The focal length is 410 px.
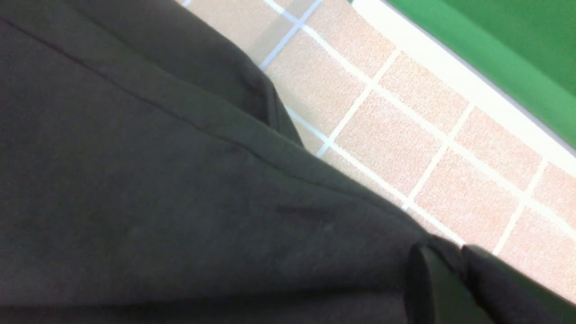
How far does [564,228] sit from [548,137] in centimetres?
4.7

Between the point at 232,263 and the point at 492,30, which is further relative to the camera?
the point at 492,30

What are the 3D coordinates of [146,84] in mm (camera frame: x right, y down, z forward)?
(-69, -39, 189)

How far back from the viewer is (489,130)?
8.21 inches

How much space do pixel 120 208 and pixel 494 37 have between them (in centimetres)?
19.0

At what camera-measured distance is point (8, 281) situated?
0.161m

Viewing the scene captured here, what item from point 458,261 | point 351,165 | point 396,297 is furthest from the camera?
point 351,165

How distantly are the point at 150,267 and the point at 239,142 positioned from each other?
0.213 feet

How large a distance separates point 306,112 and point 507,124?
0.105 m

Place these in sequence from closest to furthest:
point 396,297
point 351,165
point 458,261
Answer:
point 458,261, point 396,297, point 351,165

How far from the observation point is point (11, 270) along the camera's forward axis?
0.532 feet

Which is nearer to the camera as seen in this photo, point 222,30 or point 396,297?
point 396,297

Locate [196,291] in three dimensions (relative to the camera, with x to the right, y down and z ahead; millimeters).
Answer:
(-41, 50, 169)

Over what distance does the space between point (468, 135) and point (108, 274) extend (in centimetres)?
17.8

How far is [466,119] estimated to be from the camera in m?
0.208

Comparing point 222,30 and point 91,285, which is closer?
point 91,285

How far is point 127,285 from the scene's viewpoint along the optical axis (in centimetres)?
16.7

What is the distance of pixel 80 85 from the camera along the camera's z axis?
0.186 metres

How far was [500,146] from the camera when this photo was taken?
0.207m

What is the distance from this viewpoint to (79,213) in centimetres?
17.2

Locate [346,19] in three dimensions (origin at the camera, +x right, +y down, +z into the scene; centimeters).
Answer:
(2.6, -7.8, 21.2)

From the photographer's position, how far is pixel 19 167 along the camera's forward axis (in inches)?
6.86
